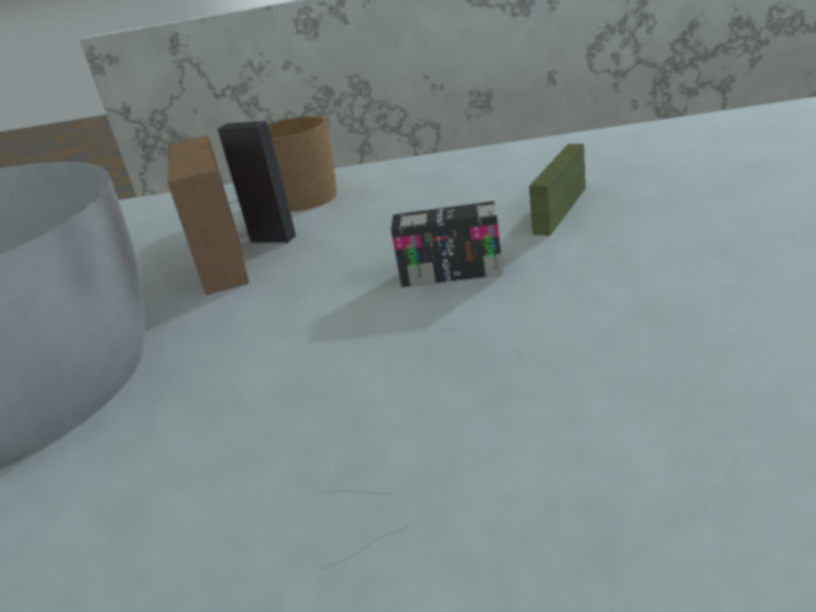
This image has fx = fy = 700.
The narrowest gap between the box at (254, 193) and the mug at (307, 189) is 5.3 cm.
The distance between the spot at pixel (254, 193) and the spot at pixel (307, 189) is 8.5 cm.
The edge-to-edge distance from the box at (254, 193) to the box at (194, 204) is 0.9 cm.
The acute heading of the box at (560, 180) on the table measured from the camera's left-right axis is 62°.
